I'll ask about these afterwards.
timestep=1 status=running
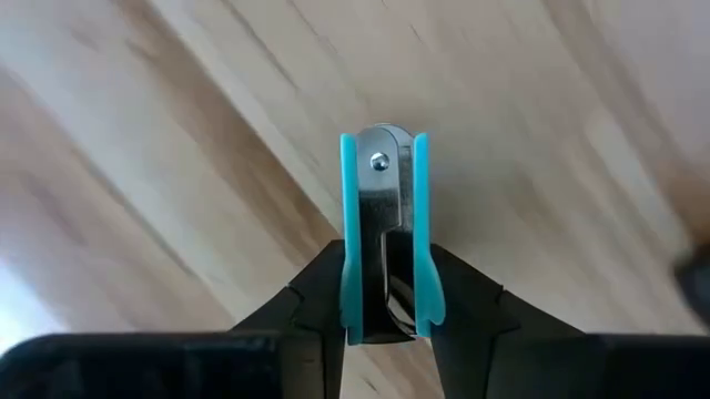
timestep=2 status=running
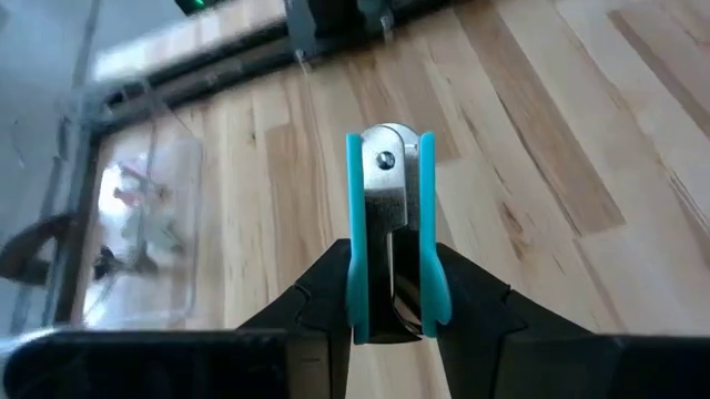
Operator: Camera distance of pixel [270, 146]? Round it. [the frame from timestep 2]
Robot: about 16 inches
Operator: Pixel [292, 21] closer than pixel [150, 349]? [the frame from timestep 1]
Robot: no
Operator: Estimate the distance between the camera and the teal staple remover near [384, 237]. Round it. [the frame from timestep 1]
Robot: about 4 inches
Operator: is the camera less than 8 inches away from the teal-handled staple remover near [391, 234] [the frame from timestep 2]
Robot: yes
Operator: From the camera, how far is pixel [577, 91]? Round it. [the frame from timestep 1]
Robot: about 4 inches
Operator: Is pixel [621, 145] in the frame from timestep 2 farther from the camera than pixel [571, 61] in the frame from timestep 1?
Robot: yes
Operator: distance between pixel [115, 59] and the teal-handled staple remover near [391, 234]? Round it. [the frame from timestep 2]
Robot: about 26 inches
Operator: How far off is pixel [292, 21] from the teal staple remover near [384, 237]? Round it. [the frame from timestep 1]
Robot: about 3 inches
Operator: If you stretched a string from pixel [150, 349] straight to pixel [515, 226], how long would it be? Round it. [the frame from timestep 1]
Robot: about 4 inches
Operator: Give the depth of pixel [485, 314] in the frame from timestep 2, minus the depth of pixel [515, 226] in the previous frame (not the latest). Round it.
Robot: -2 inches
